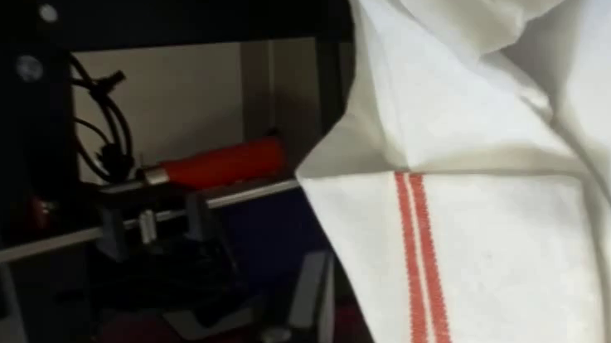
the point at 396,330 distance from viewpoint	28.3 cm
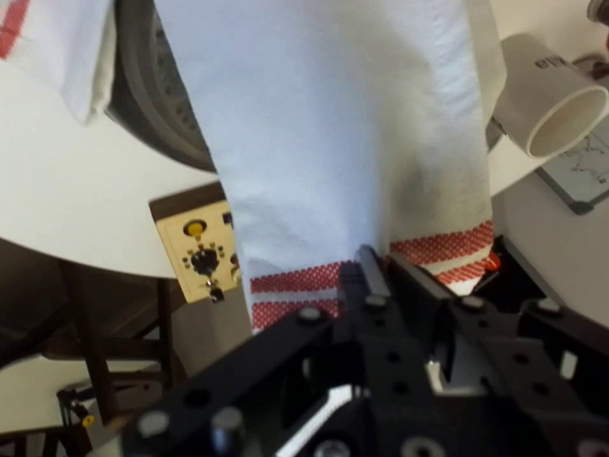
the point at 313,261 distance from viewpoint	17.4 cm
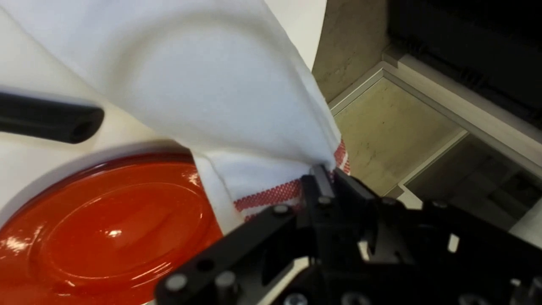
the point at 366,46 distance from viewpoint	151.1 cm
